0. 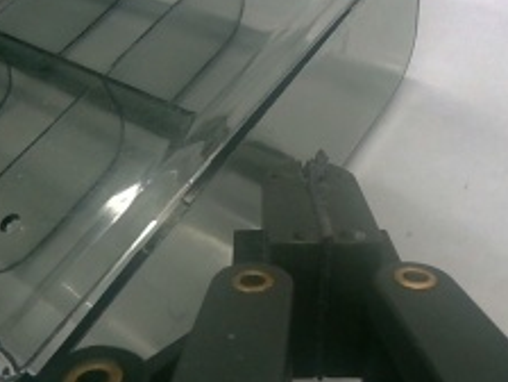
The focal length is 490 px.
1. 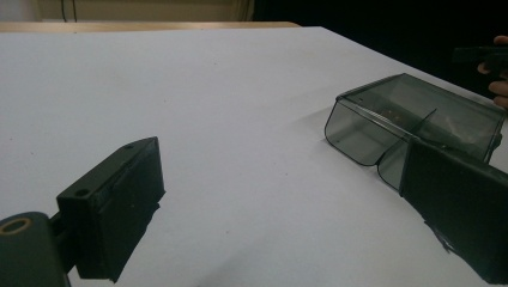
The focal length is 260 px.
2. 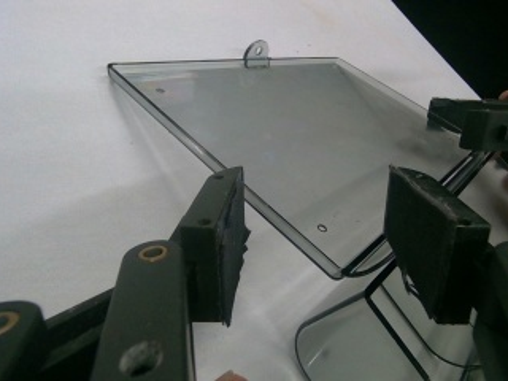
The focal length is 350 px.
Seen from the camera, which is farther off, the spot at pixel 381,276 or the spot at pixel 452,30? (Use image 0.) The spot at pixel 452,30.
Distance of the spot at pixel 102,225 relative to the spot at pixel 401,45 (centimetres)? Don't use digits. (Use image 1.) One hundred four centimetres.
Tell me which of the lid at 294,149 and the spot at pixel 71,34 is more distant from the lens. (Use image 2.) The lid at 294,149.
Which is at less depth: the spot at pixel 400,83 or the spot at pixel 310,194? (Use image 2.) The spot at pixel 310,194.
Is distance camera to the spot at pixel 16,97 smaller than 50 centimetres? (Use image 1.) Yes.
